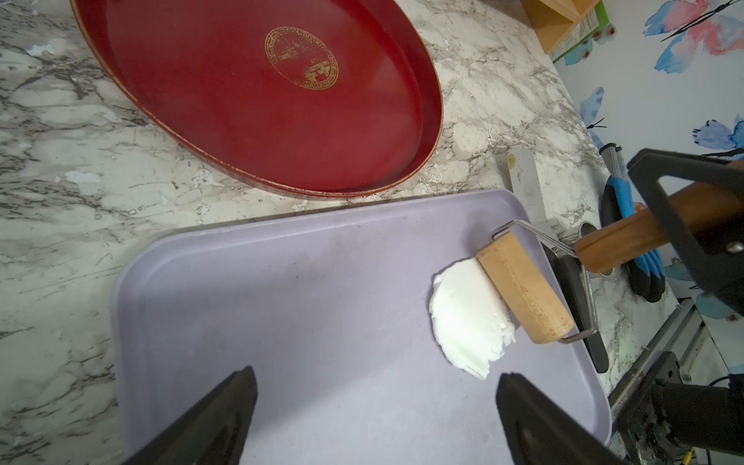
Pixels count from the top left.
**To extend this photo's scene beyond the dough located at 474,328, continuing away from the gripper, should I add canvas on the right or left edge?
(A) right
(B) left**
A

**If the camera were rotated 180 degrees about its viewing axis, would the dough located at 474,328 appear to the left of the gripper?
(A) no
(B) yes**
B

